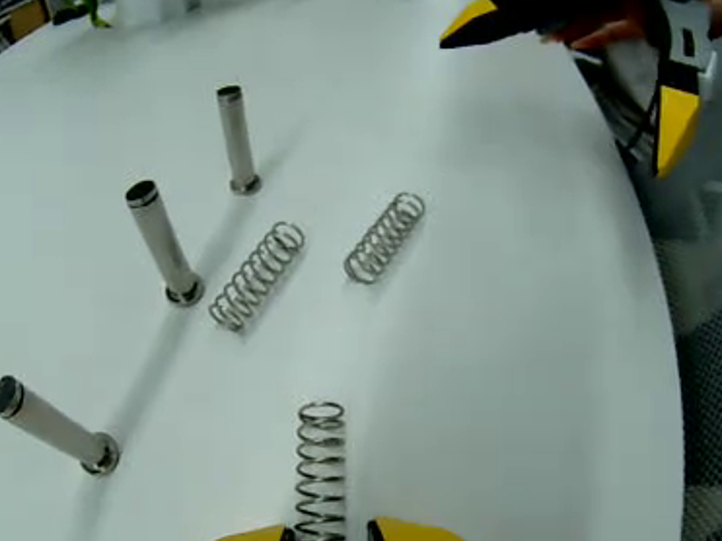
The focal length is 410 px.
<question>Camera-to-spring at x=318, y=475 range? I need it in centimeters.</question>
<answer>12.6 cm</answer>
<question>Give me the depth of the surface at x=617, y=59. I need it in centimeters.</question>
<answer>62.8 cm</answer>
<question>The surface at x=337, y=98 or the surface at x=641, y=253: which one is farther away from the camera?</question>
<answer>the surface at x=337, y=98</answer>
<question>Roughly how far is the surface at x=641, y=253 from the surface at x=232, y=189 in the actual scene? I need it in centimeters.</question>
<answer>24.0 cm</answer>
<question>Would you say the surface at x=273, y=469 or the surface at x=164, y=117 is farther from the camera?</question>
<answer>the surface at x=164, y=117</answer>
<question>From this vantage point, how far off is the surface at x=158, y=366? I need it in centimeters.</question>
<answer>14.8 cm</answer>
<question>Distance between the spring at x=318, y=475 and the surface at x=617, y=59 please
I need it in centimeters.</question>
<answer>88.4 cm</answer>
<question>I want to know how far the surface at x=164, y=117 is from the surface at x=273, y=469. I need it in centimeters.</question>
<answer>26.8 cm</answer>
